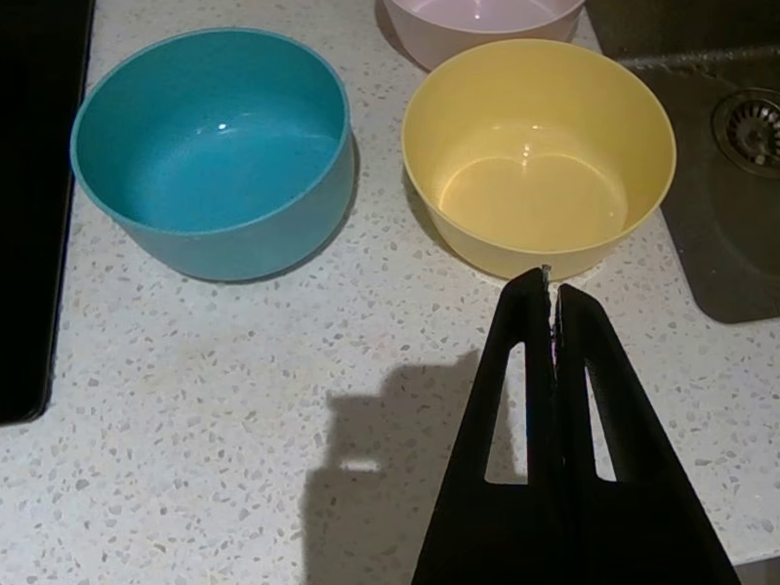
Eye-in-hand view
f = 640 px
What depth does the camera see the yellow bowl at column 537, row 156 at?
(A) 8 cm (B) 34 cm (C) 4 cm (D) 16 cm
(B) 34 cm
Ignore everything else; how wide is the blue bowl at column 214, row 146?
(A) 3 cm (B) 7 cm (C) 4 cm (D) 12 cm
(D) 12 cm
How far off is the blue bowl at column 214, row 146 from the yellow bowl at column 537, row 156?
(A) 11 cm (B) 17 cm
(B) 17 cm
